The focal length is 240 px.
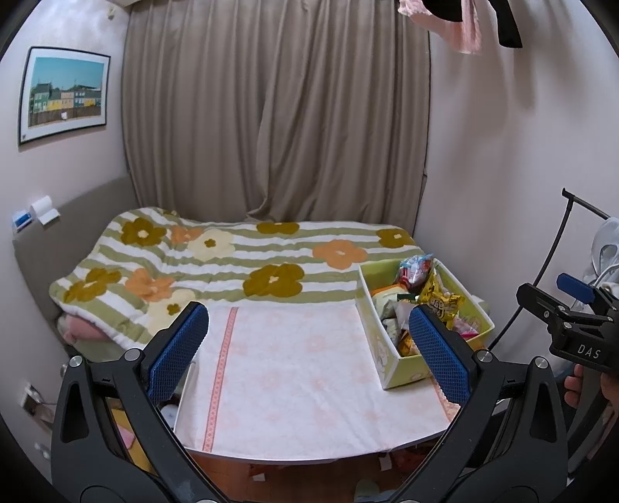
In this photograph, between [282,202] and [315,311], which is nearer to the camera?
[315,311]

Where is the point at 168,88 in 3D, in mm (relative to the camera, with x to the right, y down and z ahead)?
(-1006, -1066, 1209)

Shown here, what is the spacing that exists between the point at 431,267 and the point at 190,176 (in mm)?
1604

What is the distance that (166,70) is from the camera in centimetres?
113.9

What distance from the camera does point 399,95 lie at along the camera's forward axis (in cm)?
132.4

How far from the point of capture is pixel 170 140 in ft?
4.555

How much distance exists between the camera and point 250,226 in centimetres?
145.2

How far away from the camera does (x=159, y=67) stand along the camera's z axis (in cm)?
108.5

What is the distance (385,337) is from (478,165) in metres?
1.063

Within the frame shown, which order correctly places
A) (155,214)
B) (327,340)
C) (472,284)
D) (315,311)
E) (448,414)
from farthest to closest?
(155,214) > (472,284) > (315,311) > (327,340) > (448,414)

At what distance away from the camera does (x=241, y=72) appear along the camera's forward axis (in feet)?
4.027

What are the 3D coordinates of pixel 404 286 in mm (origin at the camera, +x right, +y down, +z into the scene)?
(237, 120, 564)

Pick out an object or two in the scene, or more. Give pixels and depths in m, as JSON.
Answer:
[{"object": "flowered blanket", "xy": [232, 255], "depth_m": 1.181}, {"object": "table", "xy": [294, 387], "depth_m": 0.409}]

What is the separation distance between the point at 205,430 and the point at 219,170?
4.994 feet

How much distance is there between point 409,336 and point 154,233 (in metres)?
1.375

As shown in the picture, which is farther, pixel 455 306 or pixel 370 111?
pixel 370 111

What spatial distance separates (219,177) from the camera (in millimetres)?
1529

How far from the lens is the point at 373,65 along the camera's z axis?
1.235m
